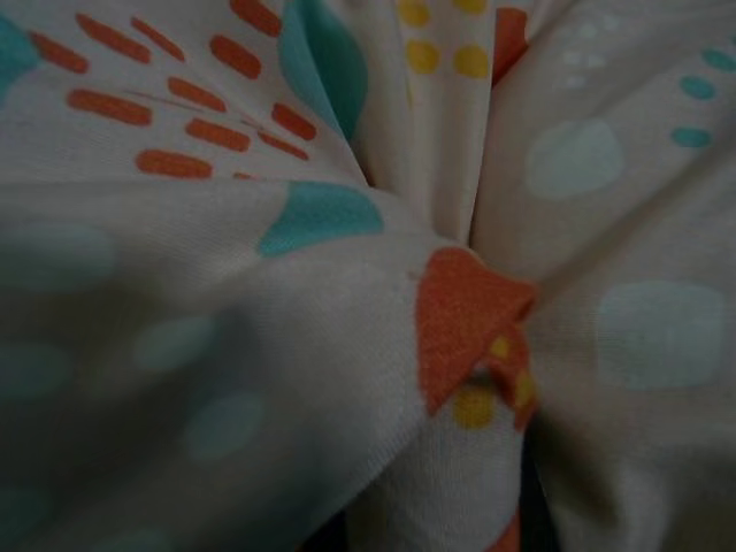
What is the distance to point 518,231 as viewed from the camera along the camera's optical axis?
0.084 metres

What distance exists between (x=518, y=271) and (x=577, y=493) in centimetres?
3.6

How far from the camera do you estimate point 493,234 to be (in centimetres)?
8.8

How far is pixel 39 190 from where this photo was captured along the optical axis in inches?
2.64

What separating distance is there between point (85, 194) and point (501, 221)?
67mm

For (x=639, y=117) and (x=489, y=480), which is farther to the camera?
(x=639, y=117)

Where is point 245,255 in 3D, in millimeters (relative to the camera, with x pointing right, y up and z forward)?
(-17, 2, 64)

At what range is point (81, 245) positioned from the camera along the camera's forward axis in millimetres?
63

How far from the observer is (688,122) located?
8.7 centimetres

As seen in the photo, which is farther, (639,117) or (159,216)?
(639,117)

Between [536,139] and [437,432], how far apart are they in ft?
0.188

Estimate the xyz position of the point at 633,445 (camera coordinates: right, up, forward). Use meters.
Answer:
(0.036, -0.024, 0.065)

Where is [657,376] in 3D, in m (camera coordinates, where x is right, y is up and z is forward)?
(0.040, -0.015, 0.067)

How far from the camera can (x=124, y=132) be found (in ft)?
0.231

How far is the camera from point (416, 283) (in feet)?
0.202

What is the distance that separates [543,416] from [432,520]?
0.075ft

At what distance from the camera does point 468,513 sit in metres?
0.061

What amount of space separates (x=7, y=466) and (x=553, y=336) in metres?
0.101

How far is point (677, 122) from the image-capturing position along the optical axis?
0.285 ft

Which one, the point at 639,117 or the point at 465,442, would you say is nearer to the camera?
the point at 465,442
